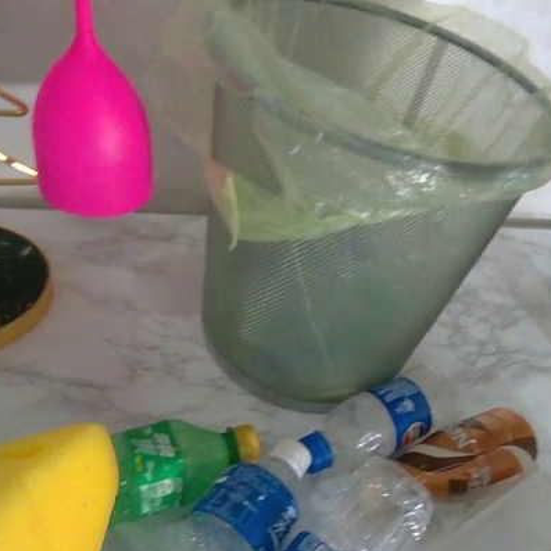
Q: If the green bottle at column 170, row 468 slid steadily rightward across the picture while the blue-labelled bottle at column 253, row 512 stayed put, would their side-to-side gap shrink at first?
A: yes
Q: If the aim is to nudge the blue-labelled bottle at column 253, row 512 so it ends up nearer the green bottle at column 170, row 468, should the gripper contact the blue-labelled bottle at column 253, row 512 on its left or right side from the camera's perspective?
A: right
